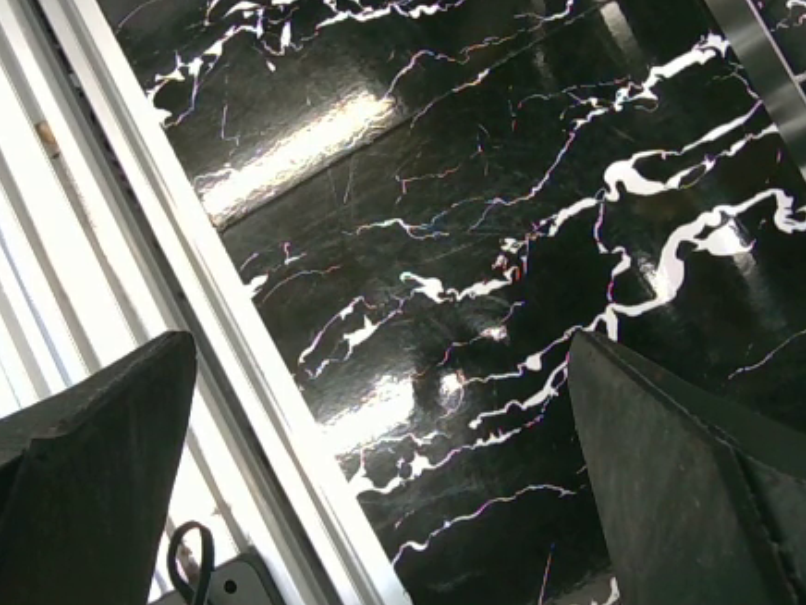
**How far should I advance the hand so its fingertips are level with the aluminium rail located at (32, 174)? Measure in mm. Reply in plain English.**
Along the tool axis, the aluminium rail located at (32, 174) sits beyond the tool tip by 195 millimetres.

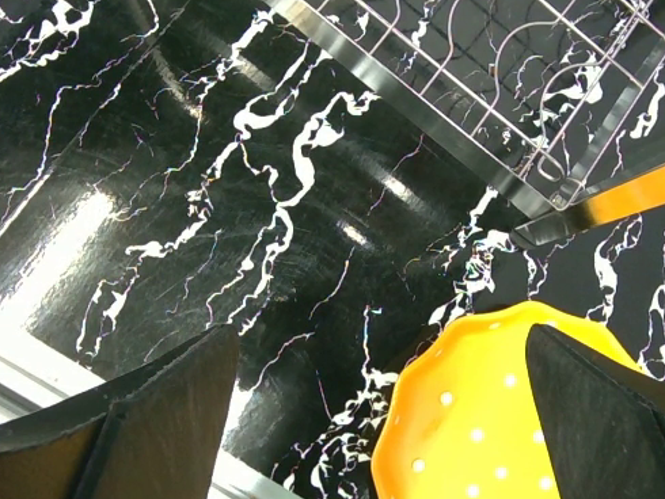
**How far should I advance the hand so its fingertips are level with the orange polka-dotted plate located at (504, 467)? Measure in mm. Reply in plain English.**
Along the tool axis, the orange polka-dotted plate located at (504, 467) sits beyond the tool tip by 39 millimetres.

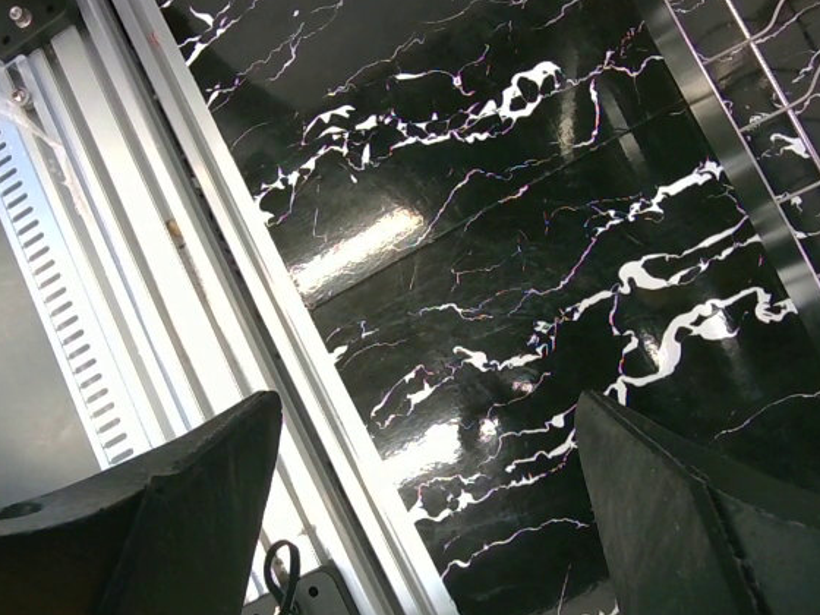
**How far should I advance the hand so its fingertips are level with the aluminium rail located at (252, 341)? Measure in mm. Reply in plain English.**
Along the tool axis, the aluminium rail located at (252, 341) sits beyond the tool tip by 148 millimetres.

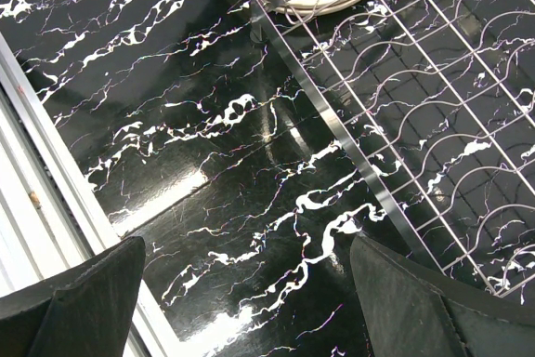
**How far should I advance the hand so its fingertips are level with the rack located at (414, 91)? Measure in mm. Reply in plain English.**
Along the tool axis, the rack located at (414, 91) sits beyond the tool tip by 260 millimetres.

